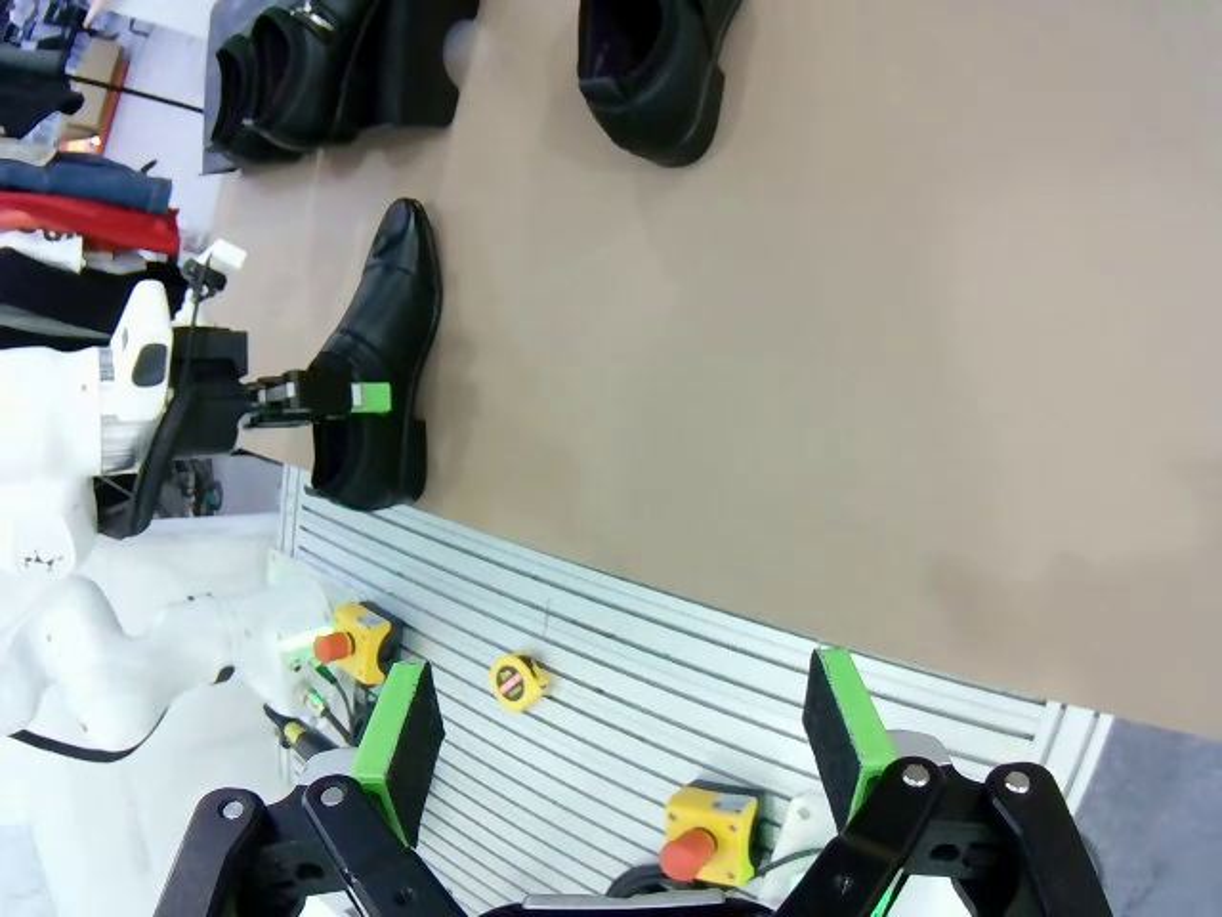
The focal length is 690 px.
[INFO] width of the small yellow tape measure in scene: 6.2 centimeters
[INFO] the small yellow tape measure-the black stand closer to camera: the black stand
